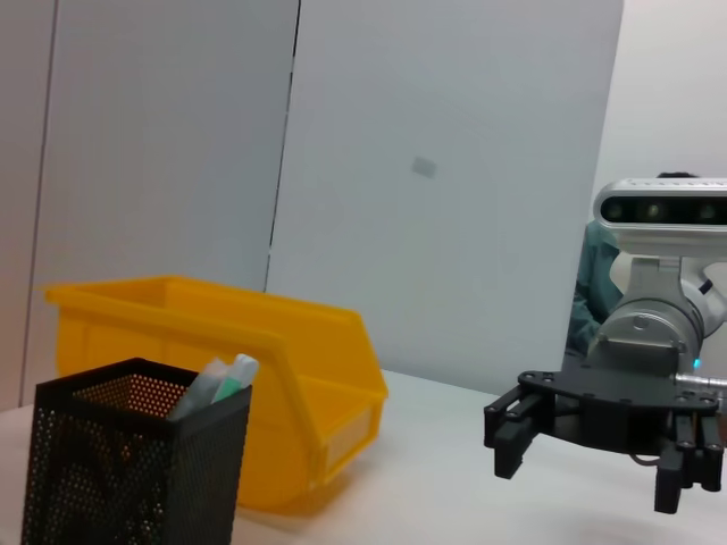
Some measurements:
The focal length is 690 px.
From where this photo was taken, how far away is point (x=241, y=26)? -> approx. 80 centimetres
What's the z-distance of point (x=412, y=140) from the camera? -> approx. 89 centimetres
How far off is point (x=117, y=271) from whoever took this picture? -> approx. 67 centimetres
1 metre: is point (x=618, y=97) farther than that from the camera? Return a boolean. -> true
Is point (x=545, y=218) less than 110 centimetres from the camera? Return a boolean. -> true
